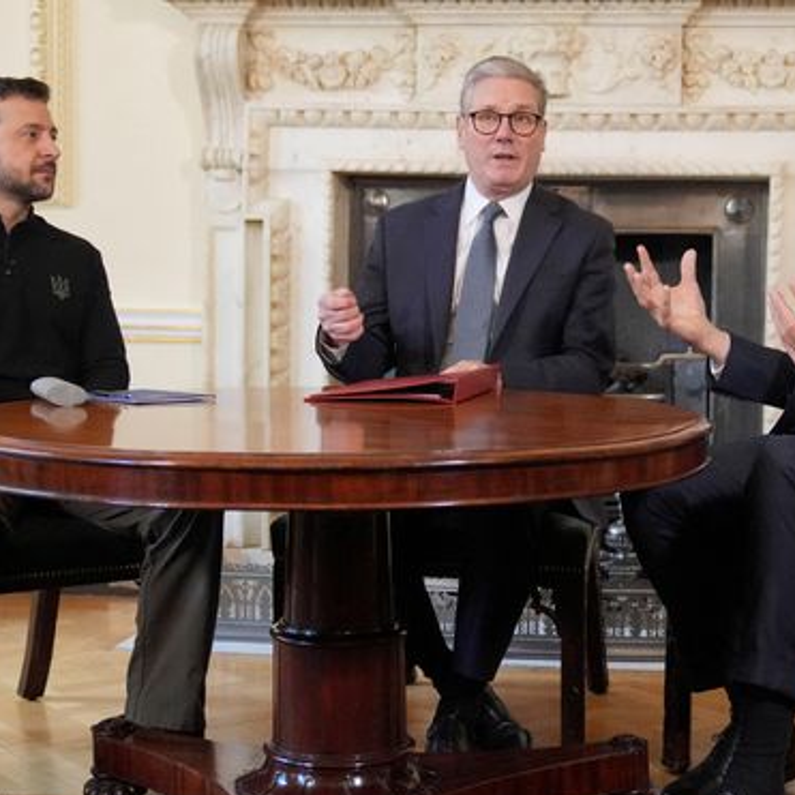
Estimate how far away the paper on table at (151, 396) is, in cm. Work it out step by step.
Opposite edges: (90, 397), (212, 397)
Real size ≈ 18.9 cm
Apparent size = 212 − 90 = 122 px
Focal length ≈ 1630 px
Distance from the camera = focal length × real size ÷ apparent size = 1630 × 18.9 ÷ 122 = 252.5 cm
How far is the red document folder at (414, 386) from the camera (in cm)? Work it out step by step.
Opposite edges: (307, 402), (500, 376)
Real size ≈ 27.6 cm
Apparent size = √((500 − 307)² + (402 − 376)²) = 195 px
Distance from the camera = focal length × real size ÷ apparent size = 1630 × 27.6 ÷ 195 = 230.7 cm
